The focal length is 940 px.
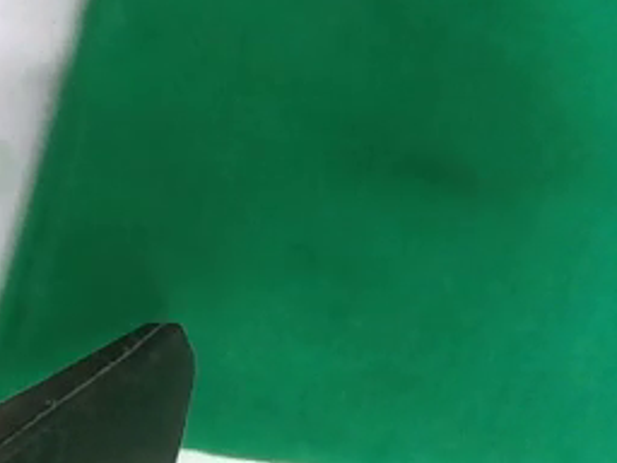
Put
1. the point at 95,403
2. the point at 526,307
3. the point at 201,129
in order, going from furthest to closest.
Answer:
the point at 526,307
the point at 201,129
the point at 95,403

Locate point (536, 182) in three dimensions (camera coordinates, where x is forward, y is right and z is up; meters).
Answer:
(0.172, 0.043, 0.009)

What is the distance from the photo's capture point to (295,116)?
16.2 centimetres

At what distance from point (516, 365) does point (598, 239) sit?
0.03 meters

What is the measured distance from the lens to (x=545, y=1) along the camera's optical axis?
15.5 centimetres

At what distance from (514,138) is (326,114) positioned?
0.04 meters

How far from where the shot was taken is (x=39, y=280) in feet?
0.57

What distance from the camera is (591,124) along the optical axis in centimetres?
16.7

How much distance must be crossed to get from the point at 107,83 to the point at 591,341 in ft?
0.35

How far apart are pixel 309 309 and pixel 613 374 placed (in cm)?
6.9

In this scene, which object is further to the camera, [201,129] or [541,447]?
[541,447]

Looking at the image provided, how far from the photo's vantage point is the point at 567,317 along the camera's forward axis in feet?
0.62

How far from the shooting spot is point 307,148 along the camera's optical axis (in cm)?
16.5

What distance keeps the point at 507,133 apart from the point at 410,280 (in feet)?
0.11

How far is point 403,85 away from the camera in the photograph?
0.16m

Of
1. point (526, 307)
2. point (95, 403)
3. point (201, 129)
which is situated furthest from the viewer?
point (526, 307)

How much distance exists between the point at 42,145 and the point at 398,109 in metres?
0.06

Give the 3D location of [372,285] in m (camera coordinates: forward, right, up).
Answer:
(0.180, 0.013, -0.010)

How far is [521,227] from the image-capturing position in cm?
17.7

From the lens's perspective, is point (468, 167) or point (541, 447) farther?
point (541, 447)

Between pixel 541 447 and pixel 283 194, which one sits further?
pixel 541 447

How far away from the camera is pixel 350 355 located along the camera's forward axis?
188mm

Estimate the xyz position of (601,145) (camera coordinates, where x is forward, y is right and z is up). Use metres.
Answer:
(0.170, 0.055, 0.016)
